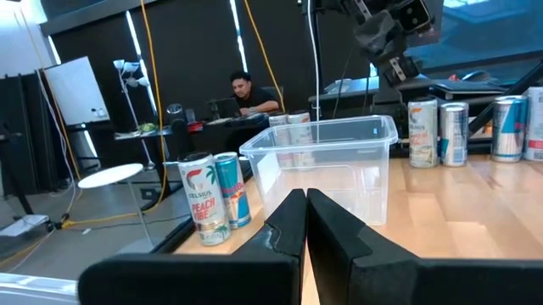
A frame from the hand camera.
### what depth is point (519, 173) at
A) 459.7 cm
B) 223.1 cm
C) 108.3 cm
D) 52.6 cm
D

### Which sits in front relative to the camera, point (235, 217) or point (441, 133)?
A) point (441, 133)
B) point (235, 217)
B

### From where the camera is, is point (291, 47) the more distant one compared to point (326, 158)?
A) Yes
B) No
A

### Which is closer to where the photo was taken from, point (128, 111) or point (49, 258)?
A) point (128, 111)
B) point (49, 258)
B

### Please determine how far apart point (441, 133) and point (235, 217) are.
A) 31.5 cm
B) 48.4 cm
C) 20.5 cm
B

